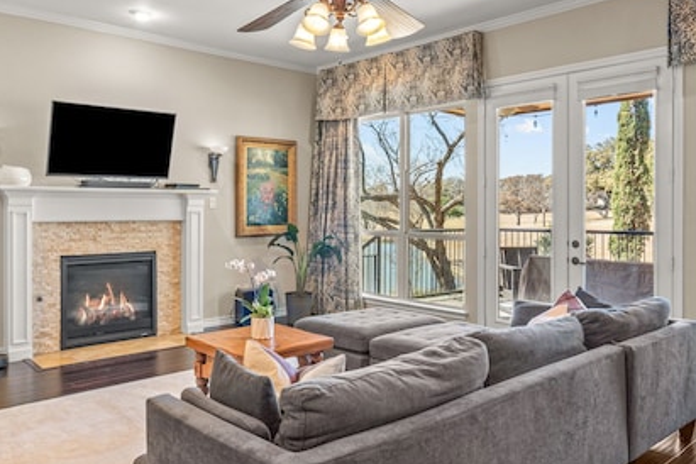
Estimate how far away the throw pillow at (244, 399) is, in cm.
178.4
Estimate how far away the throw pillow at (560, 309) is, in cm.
328.9
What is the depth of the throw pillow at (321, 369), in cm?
207.1
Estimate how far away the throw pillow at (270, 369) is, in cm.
215.6
